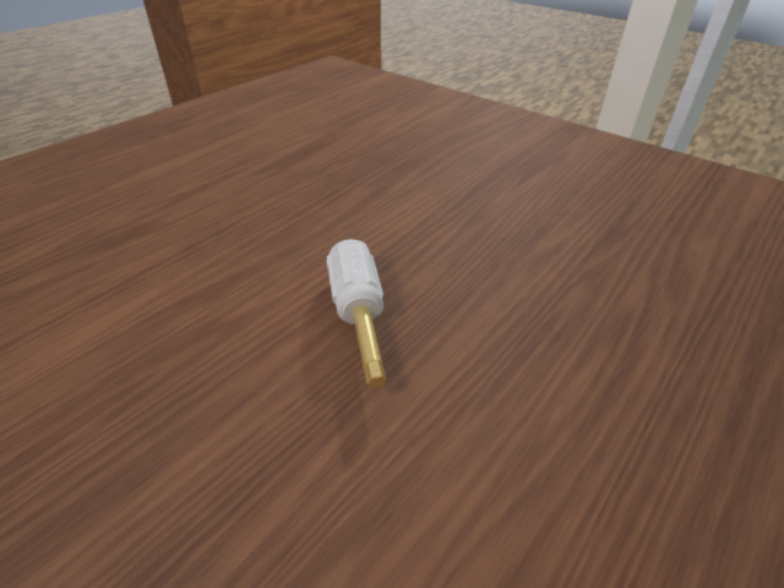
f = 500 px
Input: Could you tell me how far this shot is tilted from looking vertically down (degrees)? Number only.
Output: 49
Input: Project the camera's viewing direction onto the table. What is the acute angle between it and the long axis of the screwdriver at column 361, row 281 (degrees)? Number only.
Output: 11
